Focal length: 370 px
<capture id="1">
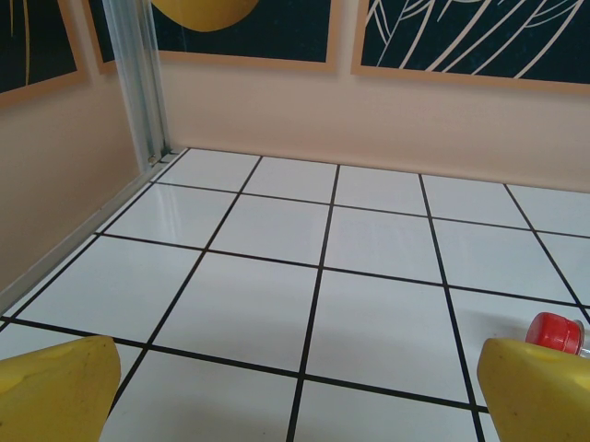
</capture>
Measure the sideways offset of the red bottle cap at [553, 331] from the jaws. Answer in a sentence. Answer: The off-center distance of the red bottle cap at [553, 331] from the gripper centerline is 0.142 m right.
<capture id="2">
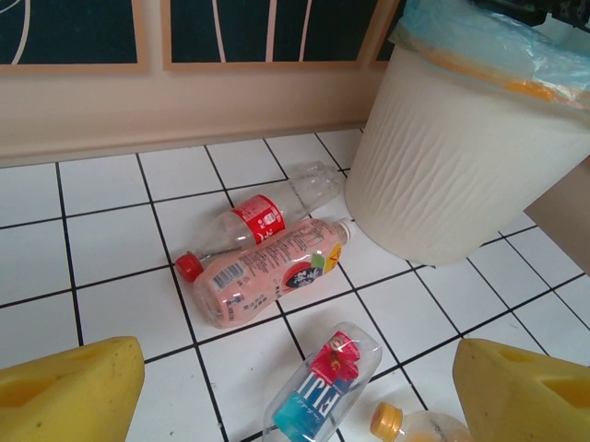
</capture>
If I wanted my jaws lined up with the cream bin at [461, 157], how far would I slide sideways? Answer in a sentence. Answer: The lateral offset of the cream bin at [461, 157] from the gripper fingertips is 0.165 m right.
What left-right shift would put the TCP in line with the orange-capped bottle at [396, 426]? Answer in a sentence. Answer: With respect to the gripper tips, the lateral displacement of the orange-capped bottle at [396, 426] is 0.089 m right.
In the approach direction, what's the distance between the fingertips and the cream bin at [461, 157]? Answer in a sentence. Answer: The forward distance from the fingertips along the approach axis to the cream bin at [461, 157] is 0.286 m.
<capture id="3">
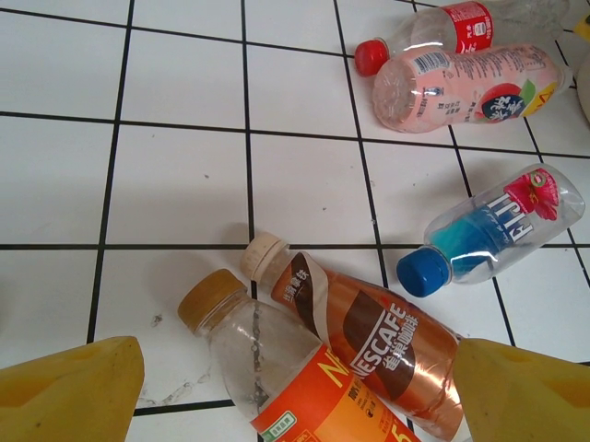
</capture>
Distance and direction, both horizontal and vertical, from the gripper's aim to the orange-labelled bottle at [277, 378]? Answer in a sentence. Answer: In the wrist camera view, aligning the jaws with the orange-labelled bottle at [277, 378] takes a move of 0.010 m left and 0.080 m down.
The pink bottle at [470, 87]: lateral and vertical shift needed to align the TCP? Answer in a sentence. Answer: Pointing the fingers straight at the pink bottle at [470, 87] calls for a shift of 0.145 m right and 0.039 m up.
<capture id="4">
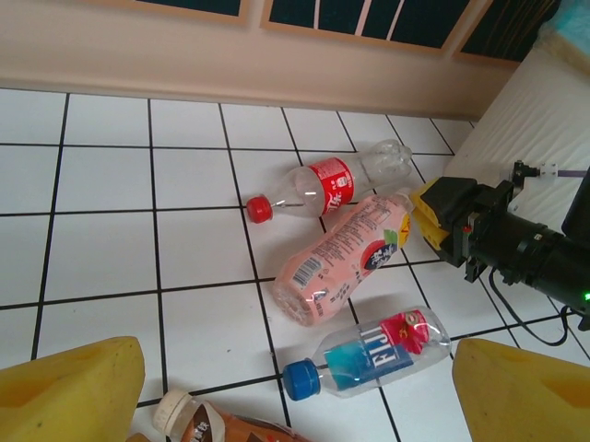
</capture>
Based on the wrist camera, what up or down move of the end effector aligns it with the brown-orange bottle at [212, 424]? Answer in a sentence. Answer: Aligning the fingers with the brown-orange bottle at [212, 424], as seen in the wrist camera, takes a vertical move of 0.182 m down.
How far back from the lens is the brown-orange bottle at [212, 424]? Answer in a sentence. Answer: The brown-orange bottle at [212, 424] appears at a camera distance of 0.270 m.
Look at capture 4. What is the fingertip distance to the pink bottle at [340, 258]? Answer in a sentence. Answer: Measured at the fingertips, my distance to the pink bottle at [340, 258] is 0.271 m.
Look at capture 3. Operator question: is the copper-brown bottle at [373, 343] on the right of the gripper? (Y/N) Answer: Y
